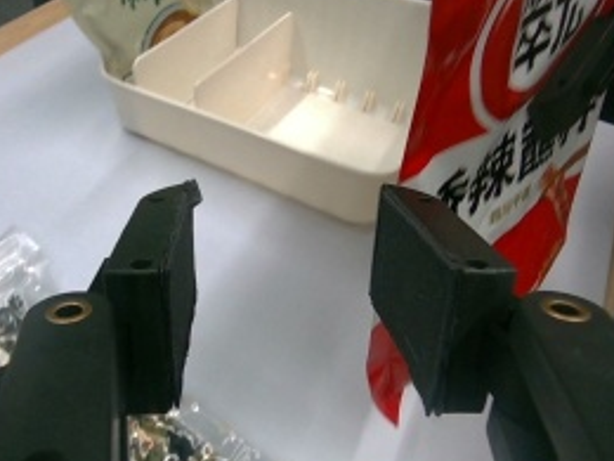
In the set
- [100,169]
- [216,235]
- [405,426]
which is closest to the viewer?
[405,426]

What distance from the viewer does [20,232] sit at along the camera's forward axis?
0.302 m

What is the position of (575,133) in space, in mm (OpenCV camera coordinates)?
(105, -38, 215)

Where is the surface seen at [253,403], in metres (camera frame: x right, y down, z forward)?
(-0.027, 0.086, 0.250)

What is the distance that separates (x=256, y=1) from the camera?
16.02 inches

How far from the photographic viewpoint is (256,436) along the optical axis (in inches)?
9.43

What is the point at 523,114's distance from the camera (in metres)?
0.184

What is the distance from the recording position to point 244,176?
352 millimetres

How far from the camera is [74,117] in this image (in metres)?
0.390

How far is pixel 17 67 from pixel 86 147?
13.8 centimetres

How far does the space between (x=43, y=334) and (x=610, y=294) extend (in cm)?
34.4

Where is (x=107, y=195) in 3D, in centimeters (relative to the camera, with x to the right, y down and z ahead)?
(-13.5, -2.4, 33.7)

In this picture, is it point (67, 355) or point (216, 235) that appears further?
point (216, 235)

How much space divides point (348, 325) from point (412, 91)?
8.00 inches

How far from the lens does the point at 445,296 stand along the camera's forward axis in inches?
3.27

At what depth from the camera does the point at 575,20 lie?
183 mm

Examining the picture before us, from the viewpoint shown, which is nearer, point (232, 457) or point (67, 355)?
point (67, 355)

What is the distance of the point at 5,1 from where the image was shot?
6.221 feet

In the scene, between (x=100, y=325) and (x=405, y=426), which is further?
(x=405, y=426)

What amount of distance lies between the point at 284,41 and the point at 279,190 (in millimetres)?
132

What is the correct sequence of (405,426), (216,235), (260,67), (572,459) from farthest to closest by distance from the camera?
(260,67), (216,235), (405,426), (572,459)

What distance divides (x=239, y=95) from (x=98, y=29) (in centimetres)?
10.5

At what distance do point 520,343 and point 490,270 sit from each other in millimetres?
12
